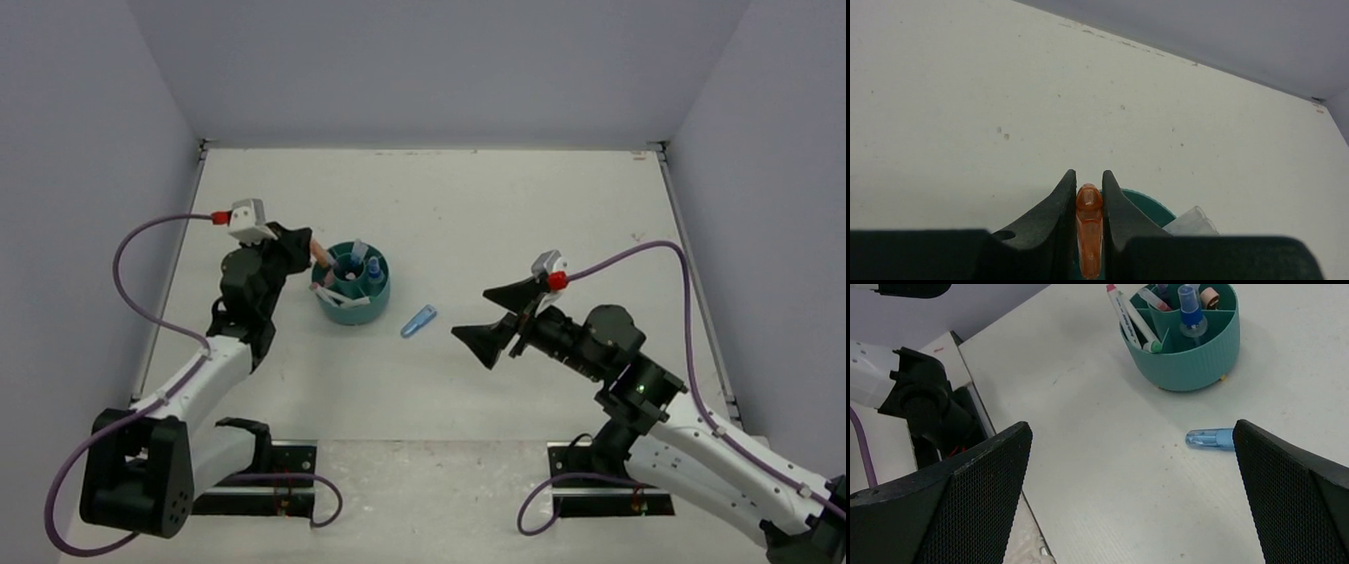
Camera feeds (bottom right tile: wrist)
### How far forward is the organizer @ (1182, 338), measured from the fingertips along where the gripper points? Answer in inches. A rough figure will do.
9 inches

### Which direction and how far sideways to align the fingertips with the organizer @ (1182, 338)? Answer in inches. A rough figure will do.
right by 2 inches

